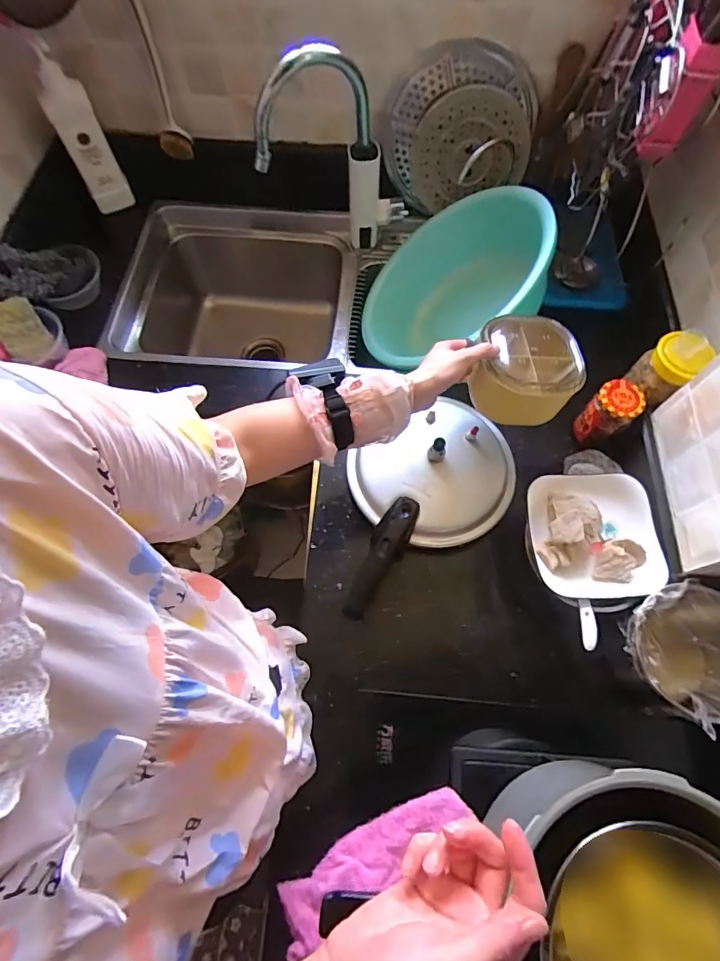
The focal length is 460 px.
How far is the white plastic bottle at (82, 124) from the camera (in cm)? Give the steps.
Edge pixels: (31, 35), (119, 211)
Actual span ≈ 37.6 cm
Apparent span = √((119 − 31)² + (211 − 35)²) = 197 px
Depth = focal length × actual span / apparent span = 460 × 37.6 / 197 = 87.8 cm
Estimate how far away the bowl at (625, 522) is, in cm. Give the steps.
Edge pixels: (527, 542), (659, 542)
Actual span ≈ 18.4 cm
Apparent span = 659 − 527 = 132 px
Depth = focal length × actual span / apparent span = 460 × 18.4 / 132 = 64.1 cm
